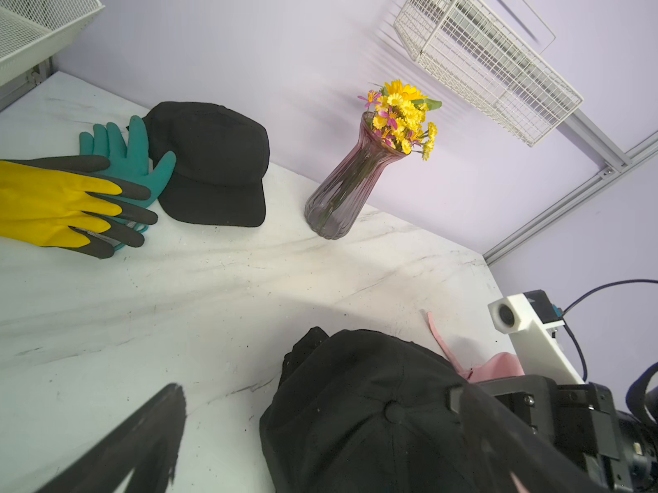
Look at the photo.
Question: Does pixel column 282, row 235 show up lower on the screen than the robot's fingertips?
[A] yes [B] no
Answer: [B] no

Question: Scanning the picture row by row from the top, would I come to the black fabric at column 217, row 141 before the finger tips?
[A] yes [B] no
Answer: [A] yes

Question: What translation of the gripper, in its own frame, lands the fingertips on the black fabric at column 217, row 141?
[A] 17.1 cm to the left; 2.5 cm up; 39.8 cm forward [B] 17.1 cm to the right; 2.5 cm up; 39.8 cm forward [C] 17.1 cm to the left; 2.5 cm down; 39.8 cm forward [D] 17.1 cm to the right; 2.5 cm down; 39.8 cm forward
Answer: [A] 17.1 cm to the left; 2.5 cm up; 39.8 cm forward

